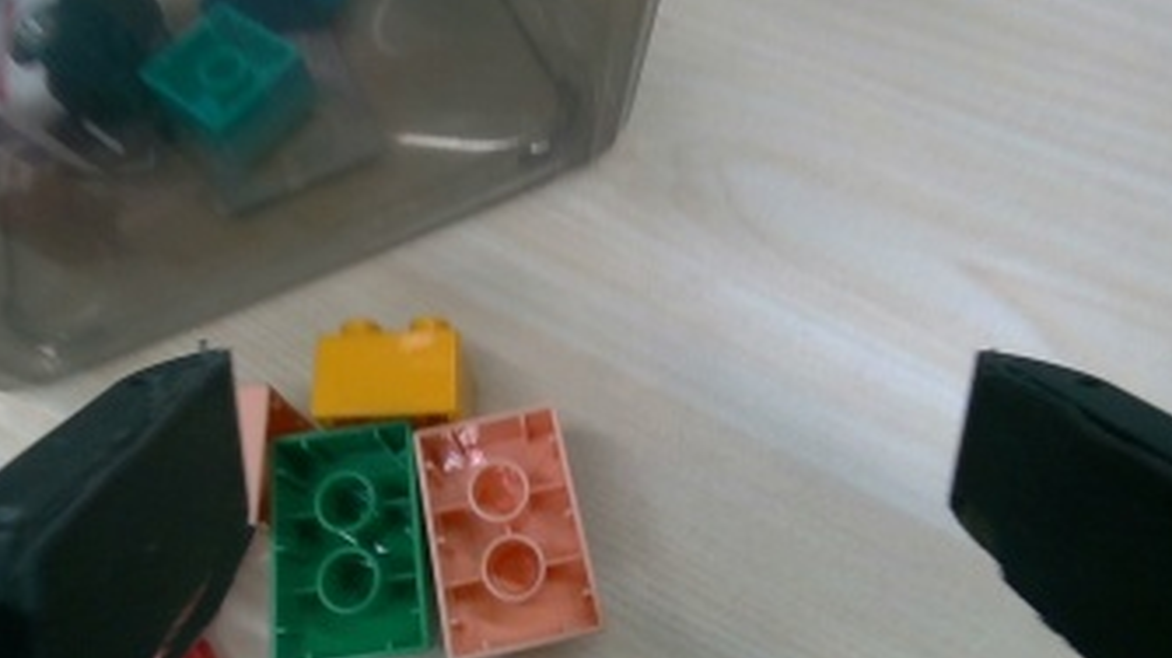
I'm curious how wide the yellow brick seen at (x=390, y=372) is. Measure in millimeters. 19 millimeters
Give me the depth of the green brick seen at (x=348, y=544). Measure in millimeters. 163 millimeters
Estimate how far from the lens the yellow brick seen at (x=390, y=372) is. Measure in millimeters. 164 millimeters
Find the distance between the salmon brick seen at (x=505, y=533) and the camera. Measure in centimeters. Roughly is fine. 16 centimeters
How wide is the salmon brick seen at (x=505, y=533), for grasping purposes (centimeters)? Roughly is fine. 3 centimeters
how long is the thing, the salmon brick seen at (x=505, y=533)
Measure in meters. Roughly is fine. 0.05 meters
